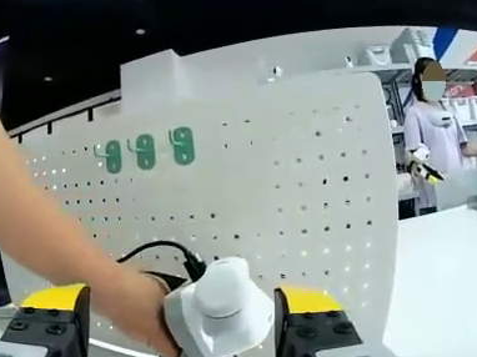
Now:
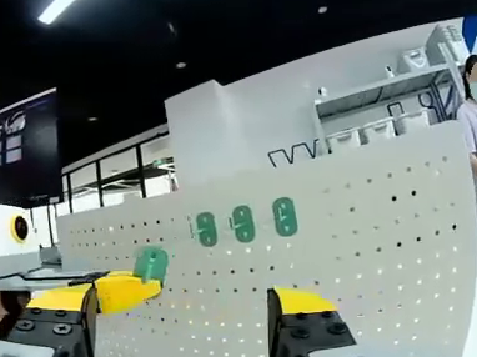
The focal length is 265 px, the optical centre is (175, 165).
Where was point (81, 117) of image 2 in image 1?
[38, 77]
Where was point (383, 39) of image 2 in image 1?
[349, 32]
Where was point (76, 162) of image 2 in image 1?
[29, 123]
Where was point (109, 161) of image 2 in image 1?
[61, 123]
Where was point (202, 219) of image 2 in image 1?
[110, 146]
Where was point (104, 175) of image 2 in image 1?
hidden
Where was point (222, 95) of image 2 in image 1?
[178, 66]
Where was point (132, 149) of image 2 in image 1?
[85, 112]
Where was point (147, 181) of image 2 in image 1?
hidden
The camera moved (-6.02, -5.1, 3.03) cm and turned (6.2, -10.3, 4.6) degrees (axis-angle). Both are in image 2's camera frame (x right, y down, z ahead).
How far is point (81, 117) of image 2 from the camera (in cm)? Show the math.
Same point in image 1: (38, 77)
Lens distortion: too large to triangulate
Depth ≈ 357.7 cm
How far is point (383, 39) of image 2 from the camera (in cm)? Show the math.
Same point in image 1: (349, 32)
Lens distortion: too large to triangulate
Depth ≈ 195.4 cm
